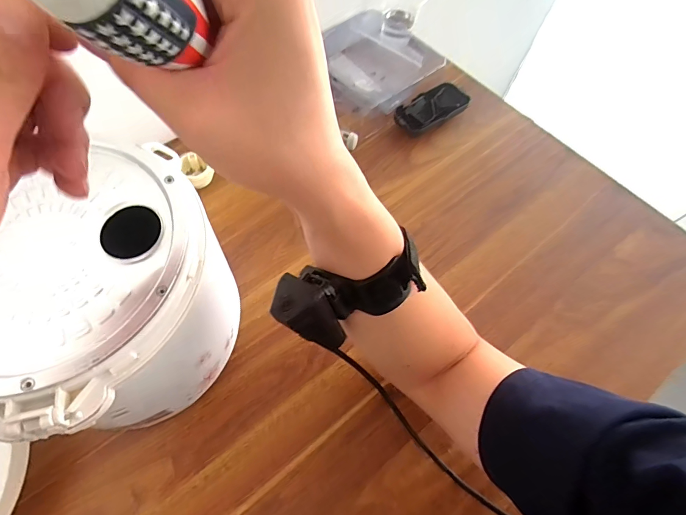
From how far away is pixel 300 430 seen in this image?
0.373 meters

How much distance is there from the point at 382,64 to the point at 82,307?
57.7 centimetres

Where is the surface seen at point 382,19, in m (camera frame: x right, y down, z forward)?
(0.064, -0.397, 0.652)

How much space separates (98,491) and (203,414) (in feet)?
0.363

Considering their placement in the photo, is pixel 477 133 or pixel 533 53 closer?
pixel 477 133

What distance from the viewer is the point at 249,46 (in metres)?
0.139

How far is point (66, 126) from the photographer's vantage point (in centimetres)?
15.8

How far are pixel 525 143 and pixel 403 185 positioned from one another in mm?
198

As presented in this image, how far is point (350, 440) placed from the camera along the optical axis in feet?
1.228

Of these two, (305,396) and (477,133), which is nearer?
(305,396)

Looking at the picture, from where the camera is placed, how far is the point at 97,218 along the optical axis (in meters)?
0.255

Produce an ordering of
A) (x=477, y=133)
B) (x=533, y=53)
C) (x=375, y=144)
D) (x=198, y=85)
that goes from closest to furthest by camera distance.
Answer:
1. (x=198, y=85)
2. (x=375, y=144)
3. (x=477, y=133)
4. (x=533, y=53)

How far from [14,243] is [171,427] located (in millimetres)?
221

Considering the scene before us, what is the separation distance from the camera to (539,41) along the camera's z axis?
1301 millimetres

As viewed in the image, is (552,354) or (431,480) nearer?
(431,480)

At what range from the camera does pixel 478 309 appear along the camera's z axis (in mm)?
472

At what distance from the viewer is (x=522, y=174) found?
0.565 m

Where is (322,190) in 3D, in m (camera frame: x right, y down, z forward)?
(-0.011, -0.033, 0.188)

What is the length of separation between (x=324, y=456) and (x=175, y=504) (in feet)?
0.467

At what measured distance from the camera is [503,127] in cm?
61.8

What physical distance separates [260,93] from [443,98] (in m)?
0.499

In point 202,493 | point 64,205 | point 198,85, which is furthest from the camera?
point 202,493

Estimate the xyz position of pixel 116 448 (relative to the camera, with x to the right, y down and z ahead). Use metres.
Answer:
(-0.217, 0.182, 0.351)
